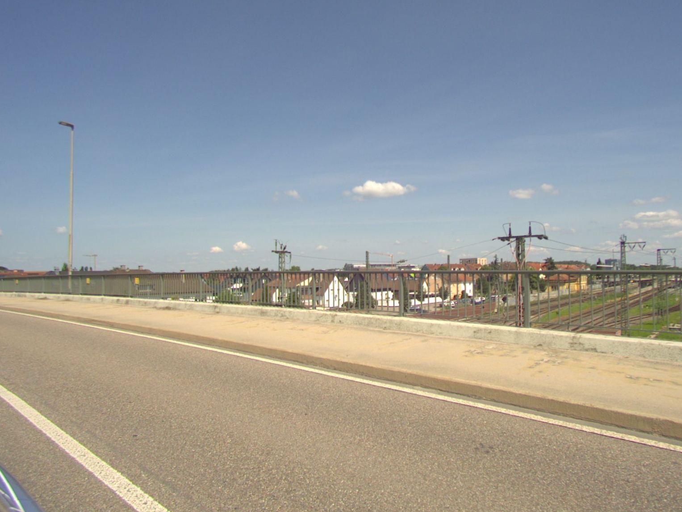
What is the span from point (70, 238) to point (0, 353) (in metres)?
16.0

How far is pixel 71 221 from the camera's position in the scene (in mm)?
22394

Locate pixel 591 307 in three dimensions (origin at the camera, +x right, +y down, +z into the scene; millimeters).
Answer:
(3820, 765, 6654)

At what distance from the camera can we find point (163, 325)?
1027 cm

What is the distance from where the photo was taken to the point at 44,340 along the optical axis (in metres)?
9.71

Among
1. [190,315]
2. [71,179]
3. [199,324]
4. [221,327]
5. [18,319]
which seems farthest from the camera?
[71,179]

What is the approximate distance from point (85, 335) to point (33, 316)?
677cm

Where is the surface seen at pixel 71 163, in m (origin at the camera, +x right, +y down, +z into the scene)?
(-13.26, -4.39, 22.49)

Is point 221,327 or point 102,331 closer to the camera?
point 221,327

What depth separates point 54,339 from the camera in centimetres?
978

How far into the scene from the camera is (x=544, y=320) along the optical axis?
270 inches

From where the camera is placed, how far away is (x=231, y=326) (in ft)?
32.1

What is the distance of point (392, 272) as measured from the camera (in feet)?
28.9

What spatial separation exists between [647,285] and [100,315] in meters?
14.0

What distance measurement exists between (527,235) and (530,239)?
313 millimetres

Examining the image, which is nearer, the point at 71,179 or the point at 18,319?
the point at 18,319

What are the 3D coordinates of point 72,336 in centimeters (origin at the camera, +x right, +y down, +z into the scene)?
(-593, 174, 1007)

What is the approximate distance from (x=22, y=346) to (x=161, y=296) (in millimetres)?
6508

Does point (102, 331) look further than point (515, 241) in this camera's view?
No

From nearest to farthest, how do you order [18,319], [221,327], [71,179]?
[221,327] < [18,319] < [71,179]

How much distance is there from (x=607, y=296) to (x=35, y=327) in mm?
13250

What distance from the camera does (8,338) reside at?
10.1 metres

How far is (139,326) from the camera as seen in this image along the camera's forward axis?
10.5 metres
